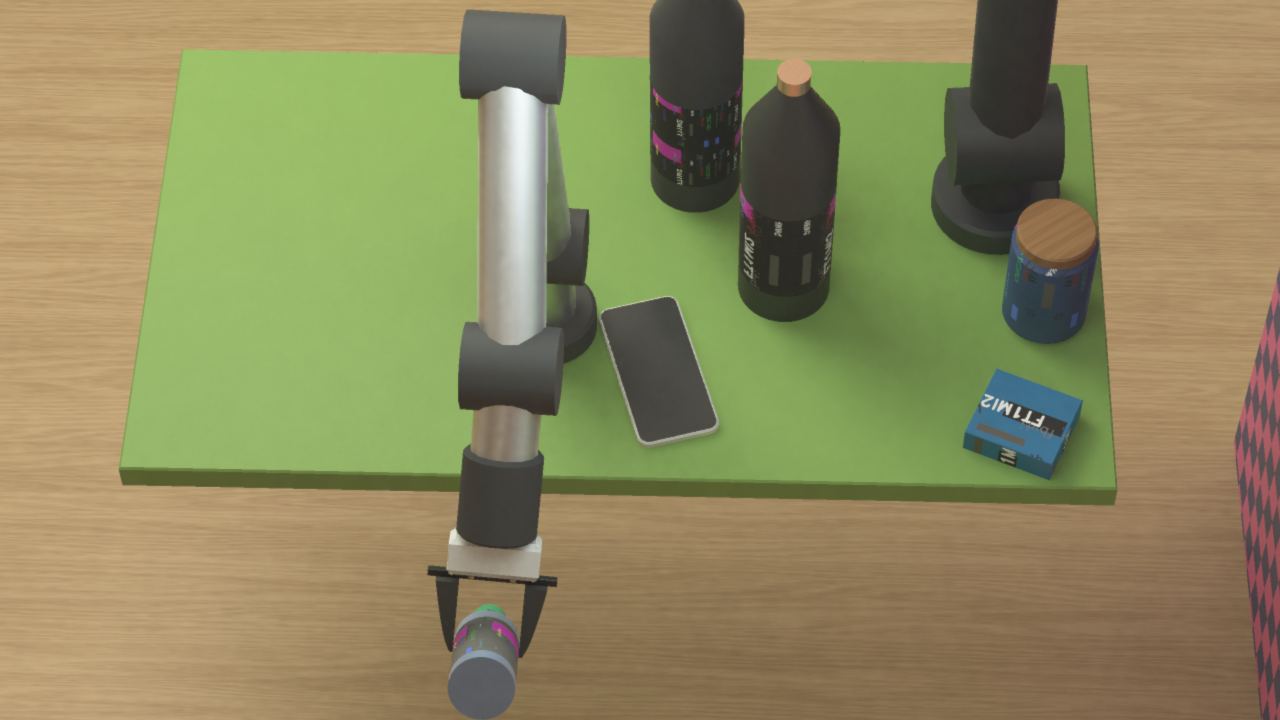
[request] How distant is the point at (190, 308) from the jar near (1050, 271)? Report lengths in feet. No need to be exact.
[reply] I get 3 ft.
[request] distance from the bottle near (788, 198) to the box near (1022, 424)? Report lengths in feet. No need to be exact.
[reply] Somewhere around 1 ft.
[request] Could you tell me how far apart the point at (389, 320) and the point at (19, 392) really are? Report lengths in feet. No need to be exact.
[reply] That's roughly 3 ft.
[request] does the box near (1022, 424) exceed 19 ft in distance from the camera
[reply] No
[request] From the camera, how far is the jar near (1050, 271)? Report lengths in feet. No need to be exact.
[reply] About 9 ft from the camera.
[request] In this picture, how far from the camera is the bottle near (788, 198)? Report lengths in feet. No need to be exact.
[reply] The bottle near (788, 198) sits about 9 ft away.
